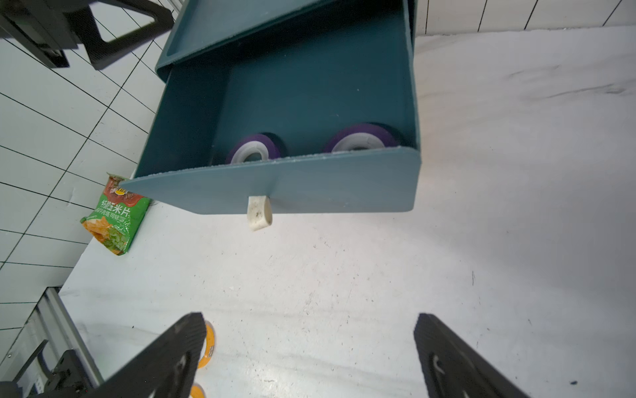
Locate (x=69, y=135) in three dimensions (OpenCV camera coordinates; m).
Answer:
(-0.536, -0.133, 0.493)

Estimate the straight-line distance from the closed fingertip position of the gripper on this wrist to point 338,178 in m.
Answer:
0.062

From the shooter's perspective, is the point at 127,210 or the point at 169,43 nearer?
the point at 169,43

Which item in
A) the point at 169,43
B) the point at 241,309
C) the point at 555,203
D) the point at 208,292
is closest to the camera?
the point at 169,43

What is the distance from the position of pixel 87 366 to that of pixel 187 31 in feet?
1.734

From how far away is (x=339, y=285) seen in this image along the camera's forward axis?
0.926 ft

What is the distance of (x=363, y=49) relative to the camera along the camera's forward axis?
0.597ft

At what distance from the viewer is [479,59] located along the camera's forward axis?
0.318 m

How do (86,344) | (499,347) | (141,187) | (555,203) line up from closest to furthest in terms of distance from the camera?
(141,187)
(499,347)
(555,203)
(86,344)

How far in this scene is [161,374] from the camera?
7.1 centimetres

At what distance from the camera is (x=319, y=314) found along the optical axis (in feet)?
0.916

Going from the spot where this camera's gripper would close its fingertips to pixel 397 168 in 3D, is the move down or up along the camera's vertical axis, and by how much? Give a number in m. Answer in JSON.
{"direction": "up", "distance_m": 0.062}

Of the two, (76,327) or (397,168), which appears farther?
(76,327)

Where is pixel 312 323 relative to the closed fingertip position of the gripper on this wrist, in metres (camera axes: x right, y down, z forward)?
(0.002, 0.094, 0.183)

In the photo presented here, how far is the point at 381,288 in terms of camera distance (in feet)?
0.864

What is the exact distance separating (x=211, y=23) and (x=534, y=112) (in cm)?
36.0

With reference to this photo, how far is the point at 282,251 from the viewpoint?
1.080 ft

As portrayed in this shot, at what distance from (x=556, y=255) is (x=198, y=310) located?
1.471 feet

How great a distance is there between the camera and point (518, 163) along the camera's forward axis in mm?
254

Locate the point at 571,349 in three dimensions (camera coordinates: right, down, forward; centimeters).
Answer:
(22.6, 12.1, 19.2)

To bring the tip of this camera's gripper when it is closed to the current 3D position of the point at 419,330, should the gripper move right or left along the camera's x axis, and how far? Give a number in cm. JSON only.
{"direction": "right", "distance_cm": 4.7}

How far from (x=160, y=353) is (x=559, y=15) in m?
0.520

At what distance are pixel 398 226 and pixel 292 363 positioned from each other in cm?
20.4

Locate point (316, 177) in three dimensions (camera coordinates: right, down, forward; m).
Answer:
(0.003, -0.010, 0.107)

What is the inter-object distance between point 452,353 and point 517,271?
8.71 inches

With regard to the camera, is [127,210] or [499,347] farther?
[127,210]

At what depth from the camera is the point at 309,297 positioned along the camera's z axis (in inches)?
11.45
